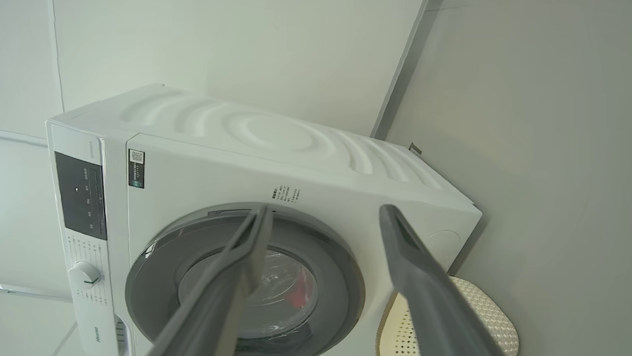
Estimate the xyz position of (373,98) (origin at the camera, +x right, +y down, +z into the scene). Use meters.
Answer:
(0.189, -0.262, 0.928)

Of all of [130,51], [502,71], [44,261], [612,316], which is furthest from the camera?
[44,261]

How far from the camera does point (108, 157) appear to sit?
1.213ft

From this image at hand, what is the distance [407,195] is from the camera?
1.543 ft

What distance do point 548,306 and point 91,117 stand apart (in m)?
0.716

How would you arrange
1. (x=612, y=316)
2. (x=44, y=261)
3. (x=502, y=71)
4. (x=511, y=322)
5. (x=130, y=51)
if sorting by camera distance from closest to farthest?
(x=612, y=316)
(x=511, y=322)
(x=502, y=71)
(x=130, y=51)
(x=44, y=261)

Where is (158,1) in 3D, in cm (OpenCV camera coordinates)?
(-41.9, -46.9, 72.7)

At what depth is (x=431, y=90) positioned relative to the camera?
2.600ft

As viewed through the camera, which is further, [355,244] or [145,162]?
[355,244]

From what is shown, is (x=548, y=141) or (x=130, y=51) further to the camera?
(x=130, y=51)

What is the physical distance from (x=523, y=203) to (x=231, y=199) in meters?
0.474

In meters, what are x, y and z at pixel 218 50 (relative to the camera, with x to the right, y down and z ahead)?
(-0.283, -0.367, 0.800)

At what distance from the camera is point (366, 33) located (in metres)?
0.841

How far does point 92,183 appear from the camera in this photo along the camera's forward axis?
0.388 m

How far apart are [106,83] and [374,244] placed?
867 millimetres

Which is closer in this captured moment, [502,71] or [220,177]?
[220,177]

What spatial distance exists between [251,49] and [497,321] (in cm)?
85.4

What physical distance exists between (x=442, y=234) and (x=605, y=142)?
26.2cm

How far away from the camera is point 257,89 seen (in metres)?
0.861

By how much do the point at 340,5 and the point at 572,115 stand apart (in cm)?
64.1

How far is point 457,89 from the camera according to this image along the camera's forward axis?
683mm

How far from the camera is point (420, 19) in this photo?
0.844 m

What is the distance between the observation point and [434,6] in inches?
33.82
